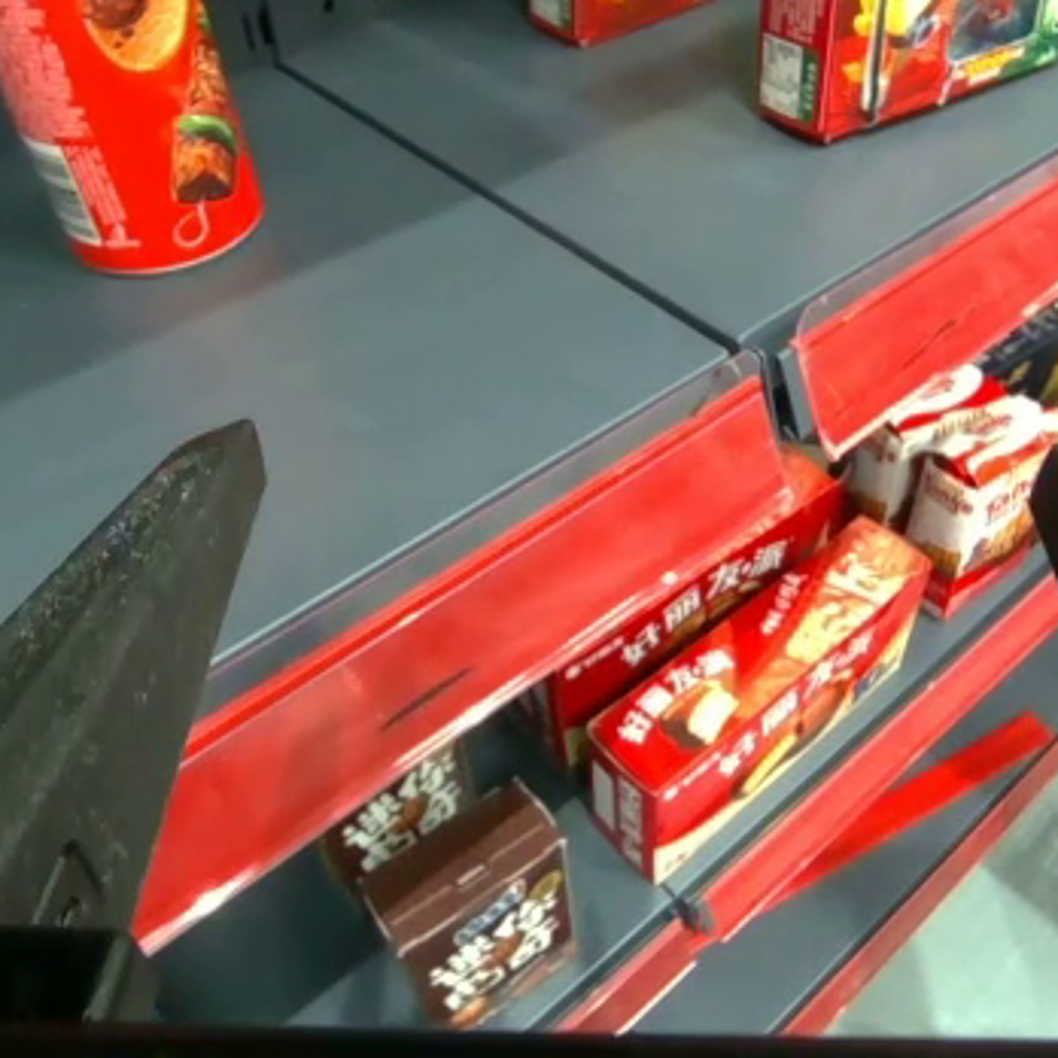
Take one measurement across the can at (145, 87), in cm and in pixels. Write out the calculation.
Actual size ≈ 6.2 cm
Opposite edges: (19, 132), (219, 61)
Size in pixels = √((219 − 19)² + (132 − 61)²) = 212 px
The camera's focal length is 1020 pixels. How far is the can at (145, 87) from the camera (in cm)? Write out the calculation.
Distance = focal length × actual size ÷ size in pixels = 1020 × 6.2 ÷ 212 = 29.8 cm
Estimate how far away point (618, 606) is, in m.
0.279
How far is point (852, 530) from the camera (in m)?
0.639
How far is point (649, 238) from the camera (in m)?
0.334
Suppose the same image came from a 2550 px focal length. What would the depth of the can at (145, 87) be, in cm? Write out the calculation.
Distance = focal length × actual size ÷ size in pixels = 2550 × 6.2 ÷ 212 = 74.6 cm
